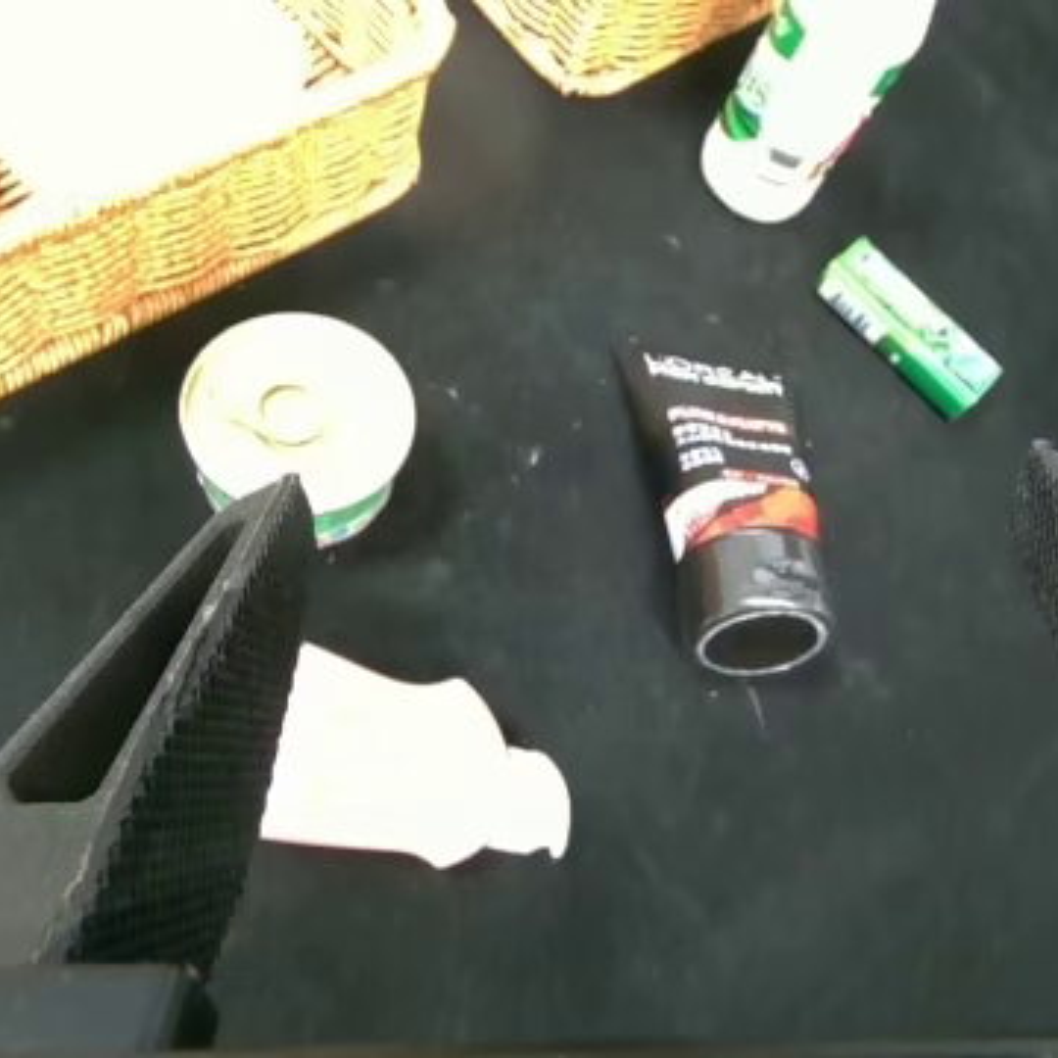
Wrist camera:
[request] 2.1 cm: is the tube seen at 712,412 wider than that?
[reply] Yep
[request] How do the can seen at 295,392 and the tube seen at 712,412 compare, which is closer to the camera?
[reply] can
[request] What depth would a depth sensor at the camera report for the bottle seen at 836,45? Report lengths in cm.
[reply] 33.1
